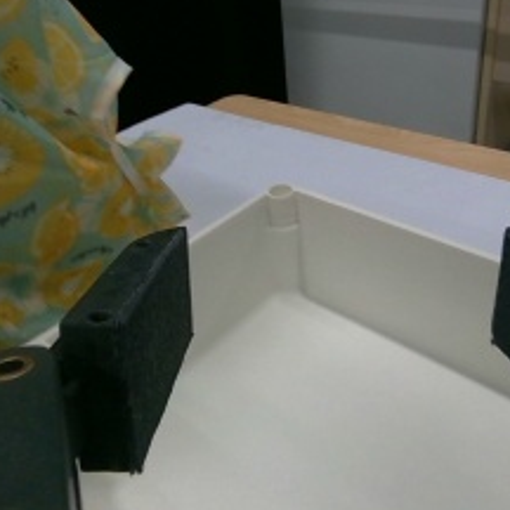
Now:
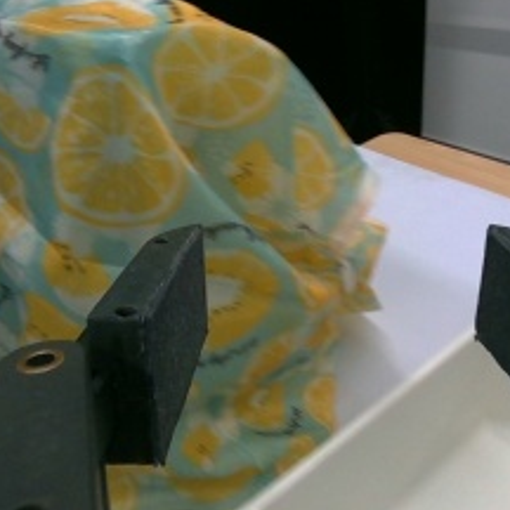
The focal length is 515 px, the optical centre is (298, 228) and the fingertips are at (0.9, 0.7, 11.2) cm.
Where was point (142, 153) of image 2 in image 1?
out of view
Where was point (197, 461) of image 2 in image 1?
out of view
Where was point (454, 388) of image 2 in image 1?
[233, 256]
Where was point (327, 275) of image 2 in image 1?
[99, 155]
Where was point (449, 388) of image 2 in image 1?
[228, 255]
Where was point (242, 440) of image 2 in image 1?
[47, 315]
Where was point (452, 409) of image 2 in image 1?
[236, 276]
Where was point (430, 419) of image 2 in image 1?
[214, 282]
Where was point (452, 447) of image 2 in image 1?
[245, 314]
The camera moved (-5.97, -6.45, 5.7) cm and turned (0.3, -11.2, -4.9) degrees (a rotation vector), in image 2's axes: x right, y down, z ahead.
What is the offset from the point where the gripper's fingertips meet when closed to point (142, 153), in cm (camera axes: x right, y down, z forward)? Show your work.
Same point in image 1: out of view, so can't triangulate
Estimated depth ≈ 18.8 cm
Right of the camera = (x − centre x) × depth / focal length = (142 − 298) × 18.8 / 515 = -5.7 cm
Down from the camera = (y − centre y) × depth / focal length = (153 − 228) × 18.8 / 515 = -2.7 cm
Offset = (right, down, depth) − fingertips = (-5.7, -2.7, 18.8) − (0.9, 0.7, 11.2) = (-6.6, -3.4, 7.6) cm
Would closing now pinch that exact spot? no
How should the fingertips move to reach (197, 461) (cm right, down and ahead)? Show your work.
Same point in image 1: out of view, so can't triangulate
Estimated depth ≈ 23.4 cm
Right of the camera ≈ -4.7 cm
Down from the camera ≈ 10.7 cm
Offset = (right, down, depth) − fingertips = (-4.7, 10.7, 23.4) − (0.9, 0.7, 11.2) = (-5.6, 10.0, 12.2) cm
Would closing now pinch that exact spot? no
